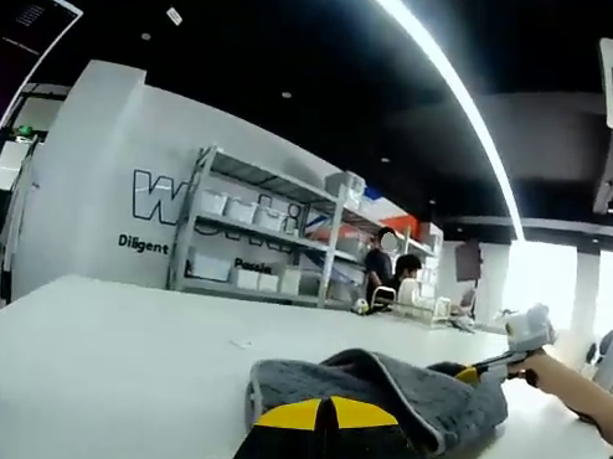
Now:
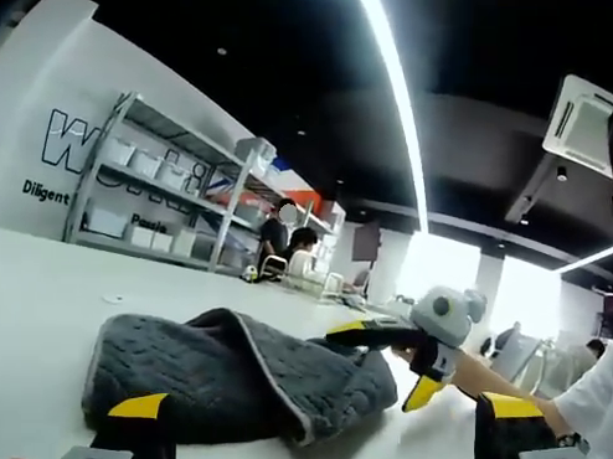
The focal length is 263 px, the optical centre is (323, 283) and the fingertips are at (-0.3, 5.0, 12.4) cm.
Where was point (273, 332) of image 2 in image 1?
[403, 365]
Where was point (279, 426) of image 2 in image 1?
[415, 441]
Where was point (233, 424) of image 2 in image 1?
[376, 443]
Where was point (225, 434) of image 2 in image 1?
[369, 451]
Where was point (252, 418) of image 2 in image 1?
[392, 437]
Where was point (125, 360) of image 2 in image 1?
[284, 399]
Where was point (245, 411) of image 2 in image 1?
[386, 431]
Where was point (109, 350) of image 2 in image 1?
[268, 392]
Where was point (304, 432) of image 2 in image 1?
[437, 445]
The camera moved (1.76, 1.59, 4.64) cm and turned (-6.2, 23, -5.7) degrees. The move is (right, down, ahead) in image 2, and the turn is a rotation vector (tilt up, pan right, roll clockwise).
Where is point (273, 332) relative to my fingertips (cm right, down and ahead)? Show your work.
Same point in image 1: (403, 365)
Lens distortion: too large to triangulate
Depth by eye ≈ 26.3 cm
Right of the camera = (x − centre x) × depth / focal length = (273 − 323) × 26.3 / 263 = -5.0 cm
Down from the camera = (y − centre y) × depth / focal length = (332 − 283) × 26.3 / 263 = 4.9 cm
Offset = (right, down, depth) − fingertips = (-5.0, 4.9, 26.3) − (-0.3, 5.0, 12.4) = (-4.7, -0.1, 13.9) cm
Between the fingers? no
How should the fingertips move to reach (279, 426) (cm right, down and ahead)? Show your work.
Same point in image 1: (415, 441)
Lens distortion: too large to triangulate
Depth by eye ≈ 19.4 cm
Right of the camera ≈ -3.6 cm
Down from the camera ≈ 11.9 cm
Offset = (right, down, depth) − fingertips = (-3.6, 11.9, 19.4) − (-0.3, 5.0, 12.4) = (-3.3, 6.9, 7.0) cm
Between the fingers? no
